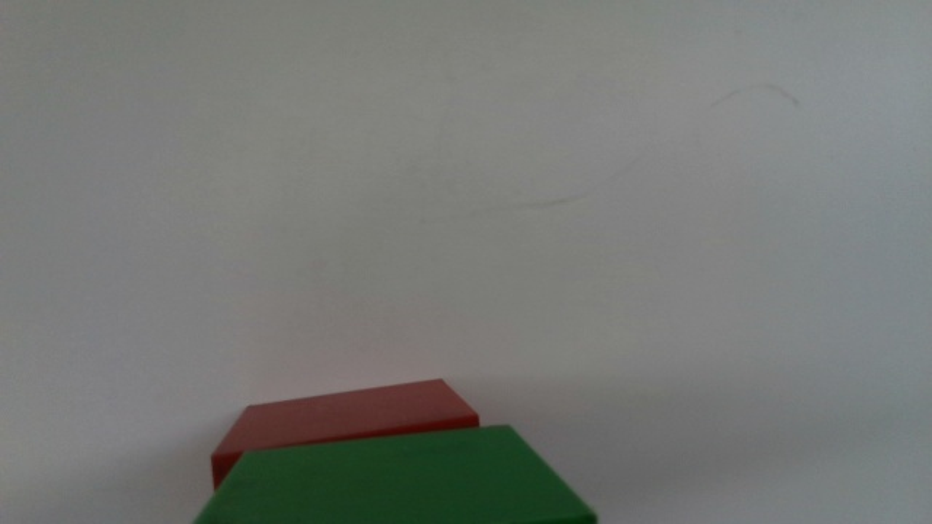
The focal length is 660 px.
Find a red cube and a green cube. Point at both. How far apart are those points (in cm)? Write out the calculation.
Red cube: pixel (342, 424), depth ≈ 13.7 cm
Green cube: pixel (396, 481), depth ≈ 10.6 cm
Offset across the image ≈ 1.5 cm
Depth offset = 13.7 − 10.6 = 3.1 cm
Straight-line distance = √(offset across the image² + depth offset²) = √(1.5² + 3.1²) = 3.4 cm
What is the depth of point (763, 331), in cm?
17.7
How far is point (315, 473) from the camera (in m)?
0.110
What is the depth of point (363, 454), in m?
0.118
